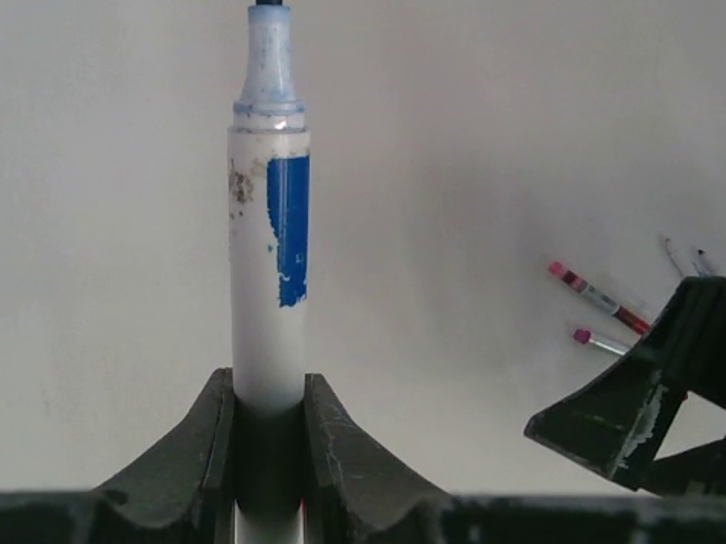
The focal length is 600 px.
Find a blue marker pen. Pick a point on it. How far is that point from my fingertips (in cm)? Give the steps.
Where the fingertips would meet: pixel (267, 386), depth ≈ 14.9 cm
Blue marker pen: pixel (266, 136), depth ≈ 10.1 cm
Forward = object depth - fingertip depth = 10.1 - 14.9 = -4.8 cm
Right of the fingertips ≈ 0.1 cm
Down from the fingertips ≈ -4.9 cm
Distance = √(forward² + right² + down²) = √((-4.8)² + 0.1² + (-4.9)²) = 6.9 cm
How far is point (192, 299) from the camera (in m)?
0.406
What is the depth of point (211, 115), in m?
0.447
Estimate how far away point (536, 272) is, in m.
0.454
